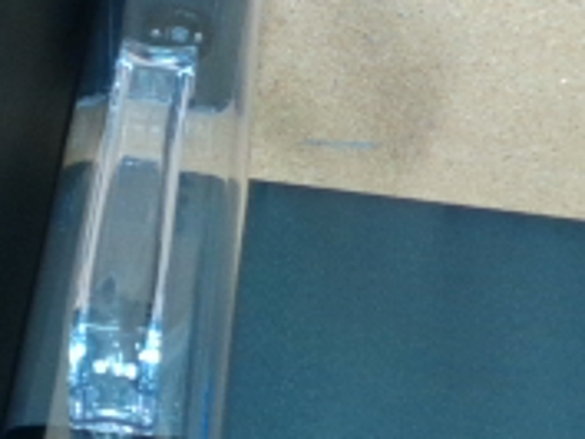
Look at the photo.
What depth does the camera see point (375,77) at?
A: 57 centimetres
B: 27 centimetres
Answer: A
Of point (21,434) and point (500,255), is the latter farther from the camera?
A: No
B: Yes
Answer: B
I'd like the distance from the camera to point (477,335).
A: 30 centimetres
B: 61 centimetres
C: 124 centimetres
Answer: B
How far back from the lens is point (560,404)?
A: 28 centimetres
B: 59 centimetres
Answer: B
